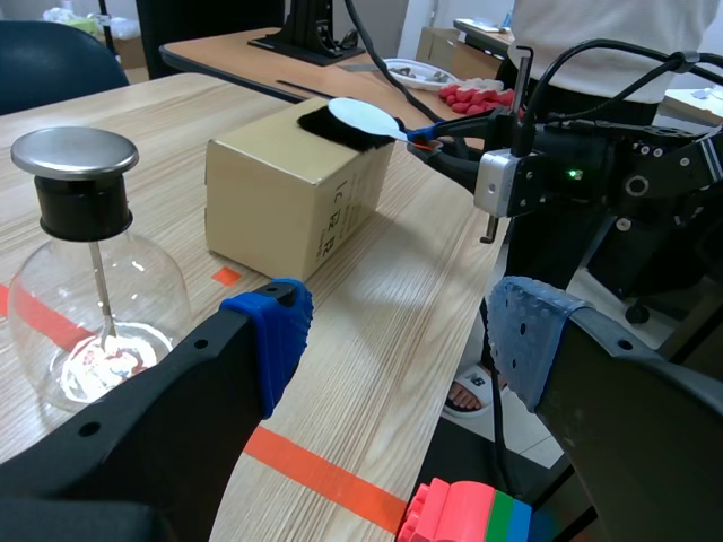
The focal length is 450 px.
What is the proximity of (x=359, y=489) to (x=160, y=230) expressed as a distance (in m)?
0.292

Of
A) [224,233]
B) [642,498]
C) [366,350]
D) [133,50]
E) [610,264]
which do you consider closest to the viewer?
[642,498]

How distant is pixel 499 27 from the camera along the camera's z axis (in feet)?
6.035

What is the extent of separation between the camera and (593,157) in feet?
1.111

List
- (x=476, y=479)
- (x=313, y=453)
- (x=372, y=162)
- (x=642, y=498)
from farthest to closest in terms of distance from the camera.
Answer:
1. (x=476, y=479)
2. (x=372, y=162)
3. (x=313, y=453)
4. (x=642, y=498)

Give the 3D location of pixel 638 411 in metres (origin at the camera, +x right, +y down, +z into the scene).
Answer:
(0.050, 0.024, 0.081)

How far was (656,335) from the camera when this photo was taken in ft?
5.400

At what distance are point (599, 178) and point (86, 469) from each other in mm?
373

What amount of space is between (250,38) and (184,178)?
63.6 centimetres

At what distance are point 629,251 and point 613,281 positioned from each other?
149 mm

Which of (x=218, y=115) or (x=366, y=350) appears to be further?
(x=218, y=115)

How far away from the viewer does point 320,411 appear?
296mm

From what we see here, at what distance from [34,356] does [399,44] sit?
3.156 meters

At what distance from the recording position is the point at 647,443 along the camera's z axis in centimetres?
7.9

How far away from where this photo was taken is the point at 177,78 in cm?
71.1

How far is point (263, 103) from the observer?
27.68 inches

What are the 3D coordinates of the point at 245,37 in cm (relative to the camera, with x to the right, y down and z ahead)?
(-26.0, -52.8, 95.8)

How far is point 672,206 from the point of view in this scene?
32.8cm

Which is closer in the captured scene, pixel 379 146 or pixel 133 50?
pixel 379 146

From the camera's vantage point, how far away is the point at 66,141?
0.659 ft

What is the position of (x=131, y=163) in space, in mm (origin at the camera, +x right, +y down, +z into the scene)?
(-107, -54, 202)

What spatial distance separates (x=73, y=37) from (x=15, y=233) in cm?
41.4

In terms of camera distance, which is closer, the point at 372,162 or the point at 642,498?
the point at 642,498
